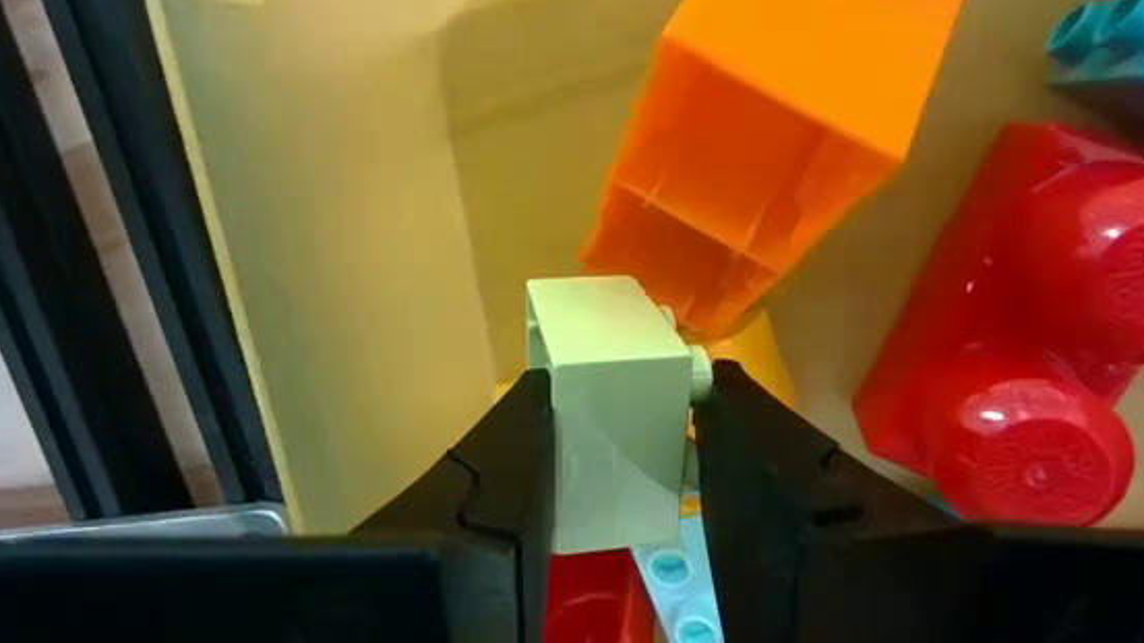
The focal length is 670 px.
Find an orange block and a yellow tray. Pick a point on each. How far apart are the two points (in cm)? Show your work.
Orange block: at (785, 96), depth ~ 8.3 cm
Yellow tray: at (340, 168), depth ~ 15.9 cm
Difference in the image plane ~ 7.9 cm
Depth difference = 15.9 - 8.3 = 7.6 cm
Straight-line distance = sqrt(difference in the image plane**2 + depth difference**2) = sqrt(7.9**2 + 7.6**2) = 11.0 cm
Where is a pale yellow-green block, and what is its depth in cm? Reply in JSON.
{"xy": [607, 397], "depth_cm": 8.9}
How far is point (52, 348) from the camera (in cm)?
17.9
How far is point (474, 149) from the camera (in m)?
0.150
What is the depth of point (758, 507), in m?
0.070
